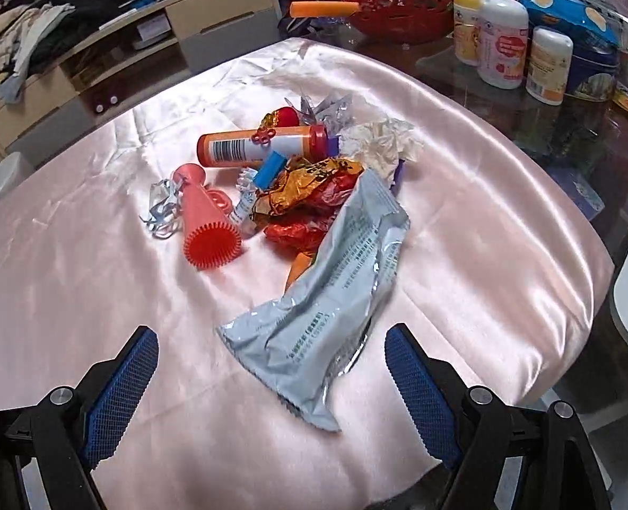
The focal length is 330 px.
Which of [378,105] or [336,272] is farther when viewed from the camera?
[378,105]

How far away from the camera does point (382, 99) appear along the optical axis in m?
0.281

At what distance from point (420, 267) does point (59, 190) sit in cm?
41.0

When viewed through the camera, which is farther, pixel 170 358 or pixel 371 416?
pixel 170 358

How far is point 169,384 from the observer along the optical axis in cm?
16.4

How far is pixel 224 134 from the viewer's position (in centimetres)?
22.6

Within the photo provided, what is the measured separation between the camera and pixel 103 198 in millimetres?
278

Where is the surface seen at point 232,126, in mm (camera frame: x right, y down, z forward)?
(-81, -131, 307)

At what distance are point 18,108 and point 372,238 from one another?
1.570 metres

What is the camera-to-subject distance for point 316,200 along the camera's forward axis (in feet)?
0.582

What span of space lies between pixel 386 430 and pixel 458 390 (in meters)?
0.077

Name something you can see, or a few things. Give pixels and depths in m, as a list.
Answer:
- pink satin-covered worktop [509, 225]: 0.189 m
- coral ribbed plastic cone [207, 225]: 0.185 m
- orange-capped tube [259, 150]: 0.218 m
- crumpled pale-blue foil snack wrapper [323, 309]: 0.140 m

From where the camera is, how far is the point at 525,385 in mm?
138

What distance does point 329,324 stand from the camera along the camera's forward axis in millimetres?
137

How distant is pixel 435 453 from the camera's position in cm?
7.2

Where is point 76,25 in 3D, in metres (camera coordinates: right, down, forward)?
(-1.000, -1.021, 0.869)

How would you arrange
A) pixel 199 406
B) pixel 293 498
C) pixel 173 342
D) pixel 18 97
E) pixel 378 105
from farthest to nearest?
pixel 18 97, pixel 378 105, pixel 173 342, pixel 199 406, pixel 293 498

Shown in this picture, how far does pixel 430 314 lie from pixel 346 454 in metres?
0.085
